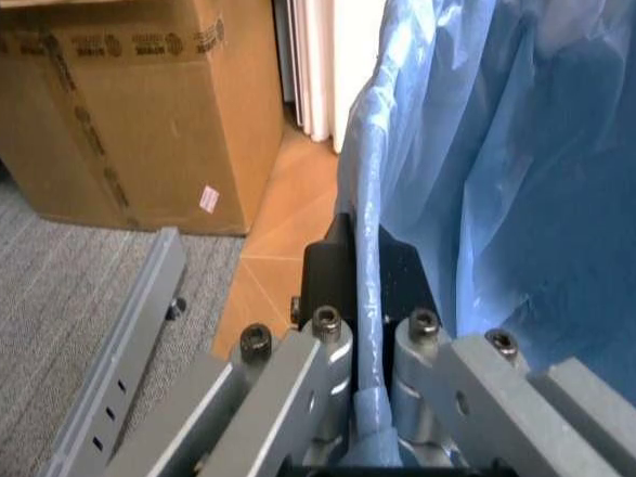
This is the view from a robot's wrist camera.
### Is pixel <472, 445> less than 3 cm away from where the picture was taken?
no

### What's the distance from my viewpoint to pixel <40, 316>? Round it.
66 cm

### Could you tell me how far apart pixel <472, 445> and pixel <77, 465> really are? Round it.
50 cm

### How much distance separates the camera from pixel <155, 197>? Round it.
71 cm

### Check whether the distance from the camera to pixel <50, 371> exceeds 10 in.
yes

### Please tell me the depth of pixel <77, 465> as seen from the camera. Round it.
42 cm

